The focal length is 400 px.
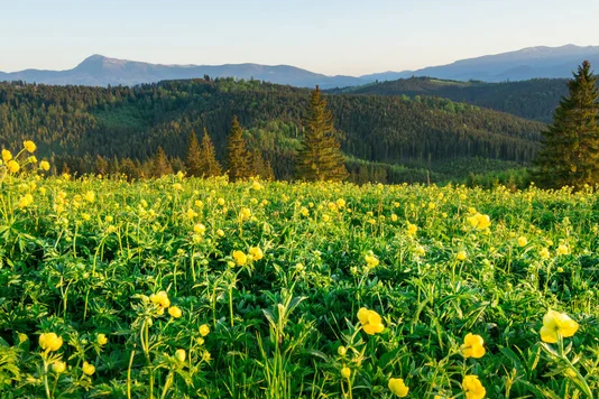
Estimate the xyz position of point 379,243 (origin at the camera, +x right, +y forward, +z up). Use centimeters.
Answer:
(73, 370, -41)

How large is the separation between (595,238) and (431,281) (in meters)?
3.22

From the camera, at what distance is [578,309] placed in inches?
104

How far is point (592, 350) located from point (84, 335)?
2.62 metres

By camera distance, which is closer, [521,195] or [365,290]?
[365,290]

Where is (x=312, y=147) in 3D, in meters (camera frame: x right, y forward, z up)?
(1.51, 47.75, 6.12)

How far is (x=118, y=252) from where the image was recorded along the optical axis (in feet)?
10.4

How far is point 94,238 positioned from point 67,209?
3.34 feet

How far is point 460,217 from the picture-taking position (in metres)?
5.48

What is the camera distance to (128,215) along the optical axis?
153 inches

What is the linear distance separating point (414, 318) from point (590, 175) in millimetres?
38903

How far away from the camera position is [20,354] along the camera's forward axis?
2.13 meters

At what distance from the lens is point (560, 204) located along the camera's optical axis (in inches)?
279

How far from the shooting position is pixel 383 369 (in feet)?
6.91

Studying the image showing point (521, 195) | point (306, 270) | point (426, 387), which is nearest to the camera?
point (426, 387)

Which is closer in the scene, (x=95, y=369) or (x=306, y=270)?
(x=95, y=369)

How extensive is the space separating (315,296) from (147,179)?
6.13 m

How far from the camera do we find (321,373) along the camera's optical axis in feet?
7.17

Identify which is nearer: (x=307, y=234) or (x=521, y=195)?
(x=307, y=234)

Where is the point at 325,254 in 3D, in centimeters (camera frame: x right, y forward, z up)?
(23, 349, -48)

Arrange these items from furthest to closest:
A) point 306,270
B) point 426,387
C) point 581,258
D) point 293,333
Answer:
point 581,258
point 306,270
point 293,333
point 426,387

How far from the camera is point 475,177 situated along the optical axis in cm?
5960

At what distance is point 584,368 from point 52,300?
3129 millimetres
